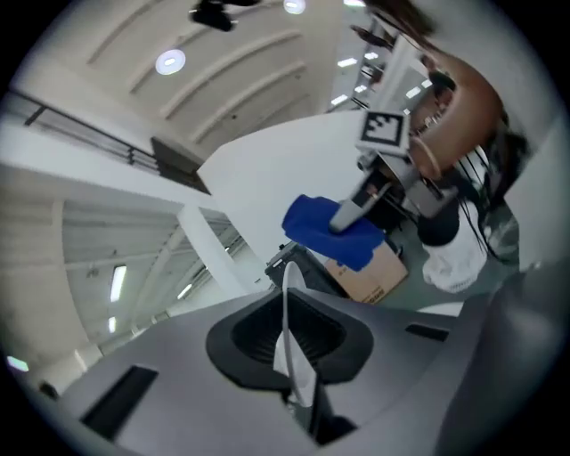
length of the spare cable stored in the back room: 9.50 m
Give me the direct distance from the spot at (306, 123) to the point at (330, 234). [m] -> Straight line: 3.17 m.
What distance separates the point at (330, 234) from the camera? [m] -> Approximately 0.19 m.
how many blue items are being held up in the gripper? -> there is one blue item being held.
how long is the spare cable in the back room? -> the spare cable is 9.50 m long.
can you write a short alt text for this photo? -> a fisheye view of a gripper holding something blue in a large white indoor space with a curved ceiling.
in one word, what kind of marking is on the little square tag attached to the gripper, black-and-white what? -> fiducial
